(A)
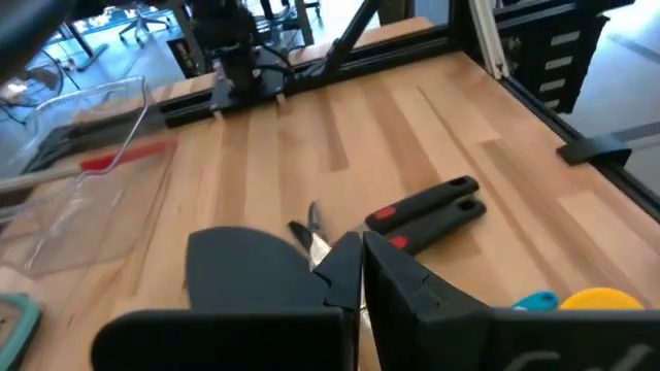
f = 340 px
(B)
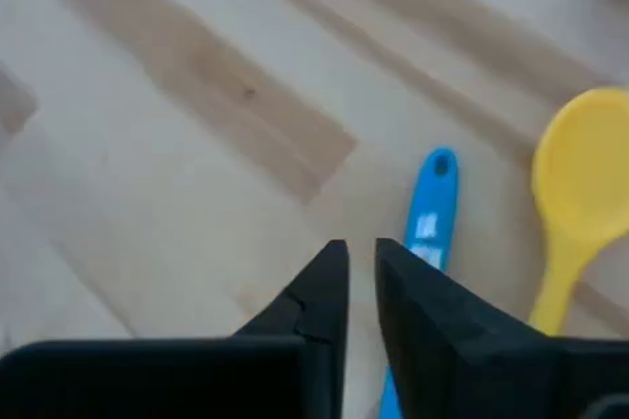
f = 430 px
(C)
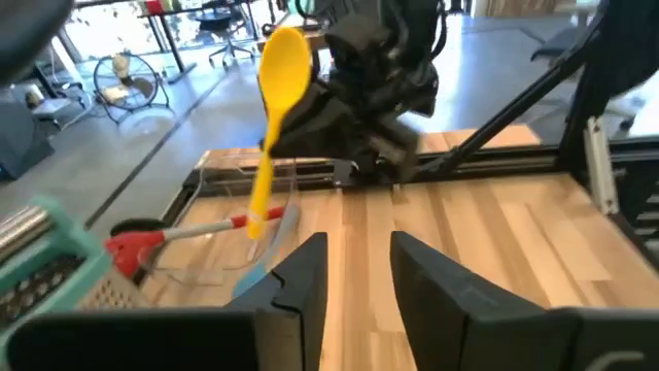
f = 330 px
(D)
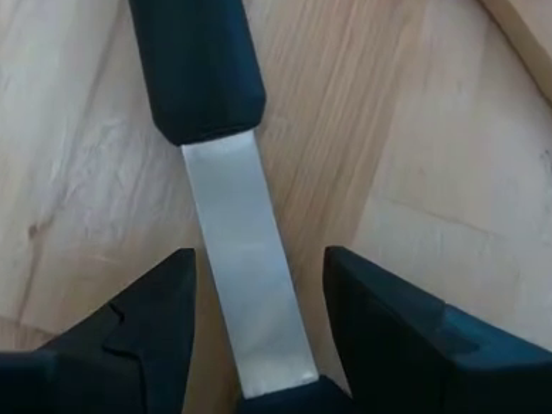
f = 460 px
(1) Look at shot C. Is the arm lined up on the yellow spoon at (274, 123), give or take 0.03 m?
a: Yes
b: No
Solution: b: No
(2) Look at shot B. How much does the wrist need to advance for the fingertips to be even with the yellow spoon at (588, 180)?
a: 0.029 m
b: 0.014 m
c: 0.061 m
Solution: c: 0.061 m
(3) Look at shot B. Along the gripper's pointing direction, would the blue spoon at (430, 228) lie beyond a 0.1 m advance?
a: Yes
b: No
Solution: b: No
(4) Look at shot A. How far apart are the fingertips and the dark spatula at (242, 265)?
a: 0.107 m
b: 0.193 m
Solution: b: 0.193 m
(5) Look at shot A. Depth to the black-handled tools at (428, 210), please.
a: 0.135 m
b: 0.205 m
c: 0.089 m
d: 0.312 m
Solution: d: 0.312 m
